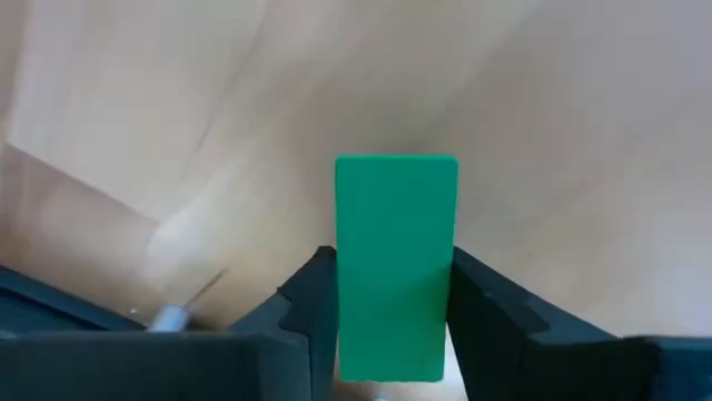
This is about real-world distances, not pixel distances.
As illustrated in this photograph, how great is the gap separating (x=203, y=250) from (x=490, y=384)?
9.7 centimetres

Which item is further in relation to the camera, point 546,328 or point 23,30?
point 23,30

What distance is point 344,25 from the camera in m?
0.085

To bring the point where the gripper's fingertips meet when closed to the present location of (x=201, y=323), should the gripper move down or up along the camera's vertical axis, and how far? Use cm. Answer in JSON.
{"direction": "down", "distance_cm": 2.9}

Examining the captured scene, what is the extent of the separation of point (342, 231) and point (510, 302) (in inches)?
1.59

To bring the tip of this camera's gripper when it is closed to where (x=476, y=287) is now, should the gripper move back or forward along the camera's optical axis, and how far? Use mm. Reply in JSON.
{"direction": "back", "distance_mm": 31}

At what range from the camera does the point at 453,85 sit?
0.303ft

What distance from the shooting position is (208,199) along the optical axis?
11.3 centimetres

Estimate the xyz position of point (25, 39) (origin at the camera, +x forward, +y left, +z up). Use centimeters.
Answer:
(8.9, 8.3, 4.1)

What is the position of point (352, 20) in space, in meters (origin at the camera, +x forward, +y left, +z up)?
(0.085, 0.002, 0.043)

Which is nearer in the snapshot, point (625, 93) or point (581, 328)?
point (581, 328)

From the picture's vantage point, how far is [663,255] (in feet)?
0.395

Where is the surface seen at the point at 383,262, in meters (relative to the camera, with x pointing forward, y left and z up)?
(0.090, -0.006, -0.014)

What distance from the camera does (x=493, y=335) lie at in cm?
7.1

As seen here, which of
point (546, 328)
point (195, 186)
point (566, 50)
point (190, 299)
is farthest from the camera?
point (190, 299)

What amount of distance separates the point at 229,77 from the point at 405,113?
0.153 ft

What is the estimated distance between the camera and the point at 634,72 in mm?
89

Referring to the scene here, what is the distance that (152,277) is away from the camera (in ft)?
0.431

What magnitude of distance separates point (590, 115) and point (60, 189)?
0.517 feet

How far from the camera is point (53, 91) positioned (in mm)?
95

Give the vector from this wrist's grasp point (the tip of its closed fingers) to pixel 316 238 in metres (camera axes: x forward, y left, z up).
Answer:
(0.011, 0.024, 0.008)

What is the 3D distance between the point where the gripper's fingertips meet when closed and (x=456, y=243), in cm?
2.6

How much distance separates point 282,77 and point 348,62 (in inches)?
0.69

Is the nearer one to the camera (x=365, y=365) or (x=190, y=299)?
(x=365, y=365)

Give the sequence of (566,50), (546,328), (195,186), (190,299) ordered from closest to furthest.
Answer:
(546,328)
(566,50)
(195,186)
(190,299)

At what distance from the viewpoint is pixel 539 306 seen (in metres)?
0.070
